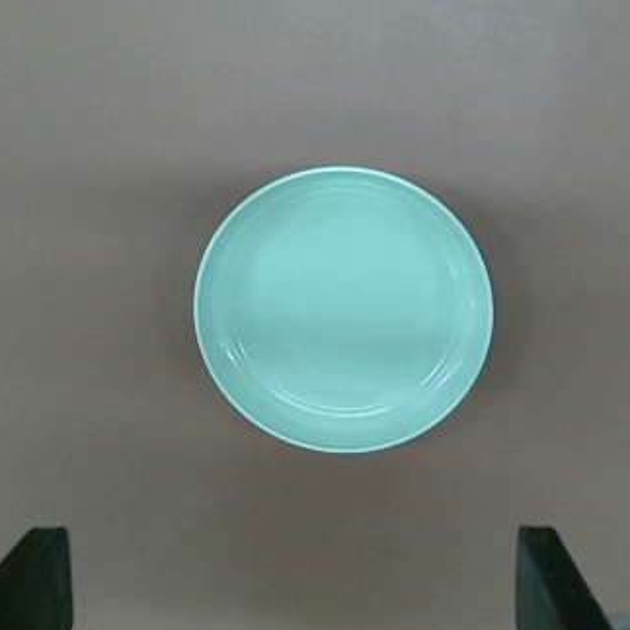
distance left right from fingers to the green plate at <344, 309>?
right by 0.4 in
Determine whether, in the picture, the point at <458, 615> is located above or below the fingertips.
below
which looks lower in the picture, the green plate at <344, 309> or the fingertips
the fingertips
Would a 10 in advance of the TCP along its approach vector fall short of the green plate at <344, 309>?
yes
